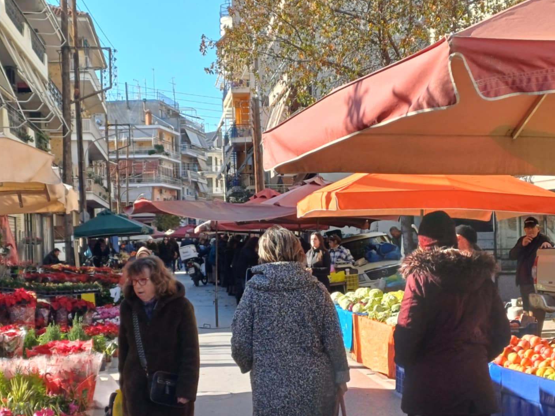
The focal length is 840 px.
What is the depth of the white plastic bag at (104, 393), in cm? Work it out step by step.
Endpoints: (108, 373), (102, 409)
Physical span ≈ 34.4 cm
Span in the image = sqrt((108 - 102)^2 + (409 - 373)^2) = 36 px
Distance from the camera = focal length * physical span / span in the image = 840 * 34.4 / 36 = 802.7 cm
